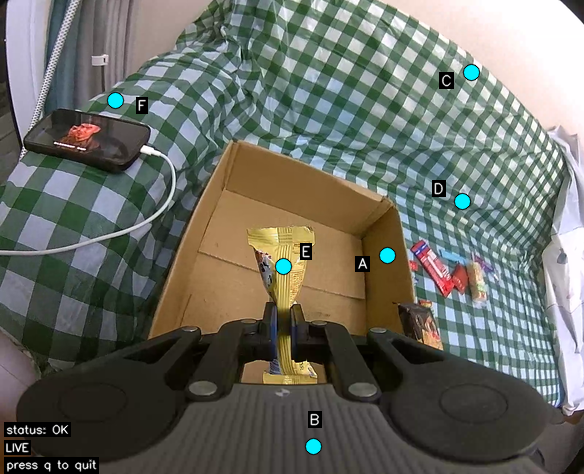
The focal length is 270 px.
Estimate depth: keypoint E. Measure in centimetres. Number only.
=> 15.1
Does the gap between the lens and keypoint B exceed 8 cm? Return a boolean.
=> False
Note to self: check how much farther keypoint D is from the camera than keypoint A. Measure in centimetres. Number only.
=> 27.5
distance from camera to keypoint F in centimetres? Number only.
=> 28.5
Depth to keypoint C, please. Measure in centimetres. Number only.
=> 46.7
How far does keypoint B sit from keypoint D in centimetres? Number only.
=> 83.5
